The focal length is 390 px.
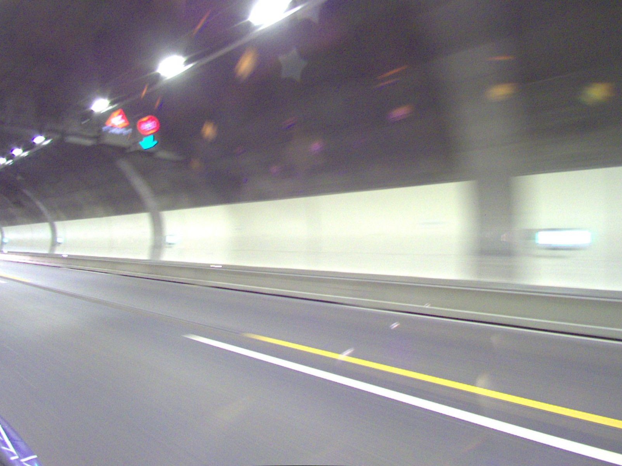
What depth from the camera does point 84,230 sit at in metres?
32.2

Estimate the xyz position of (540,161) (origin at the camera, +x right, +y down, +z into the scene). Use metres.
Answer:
(6.12, -1.86, 10.45)

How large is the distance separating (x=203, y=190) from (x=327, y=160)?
8399 mm

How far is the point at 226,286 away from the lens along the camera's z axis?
1102cm

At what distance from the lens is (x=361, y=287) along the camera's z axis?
7923 mm

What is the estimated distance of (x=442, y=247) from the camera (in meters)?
12.5

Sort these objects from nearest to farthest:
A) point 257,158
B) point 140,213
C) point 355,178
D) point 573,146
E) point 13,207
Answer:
point 573,146
point 355,178
point 257,158
point 140,213
point 13,207

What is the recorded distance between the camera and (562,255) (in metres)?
10.4

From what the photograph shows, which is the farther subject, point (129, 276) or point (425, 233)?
point (129, 276)

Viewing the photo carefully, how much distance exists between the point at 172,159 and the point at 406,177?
41.2ft

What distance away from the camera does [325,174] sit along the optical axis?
14.9 meters

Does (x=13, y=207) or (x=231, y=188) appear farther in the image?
(x=13, y=207)

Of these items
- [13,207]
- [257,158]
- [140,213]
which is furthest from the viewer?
[13,207]

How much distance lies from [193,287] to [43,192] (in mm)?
30278

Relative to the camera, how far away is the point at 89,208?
30.1 metres

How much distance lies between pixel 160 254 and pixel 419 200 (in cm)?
1706

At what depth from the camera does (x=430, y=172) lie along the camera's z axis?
12.4 metres

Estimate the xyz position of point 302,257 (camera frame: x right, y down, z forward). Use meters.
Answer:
(-0.36, 0.99, 16.27)

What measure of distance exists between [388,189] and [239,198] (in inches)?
313

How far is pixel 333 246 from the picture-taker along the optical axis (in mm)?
15324

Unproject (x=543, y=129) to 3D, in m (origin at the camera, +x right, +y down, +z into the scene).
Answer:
(6.01, -2.61, 10.10)

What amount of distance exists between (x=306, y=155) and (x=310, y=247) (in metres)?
3.70

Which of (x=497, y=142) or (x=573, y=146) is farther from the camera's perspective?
(x=497, y=142)
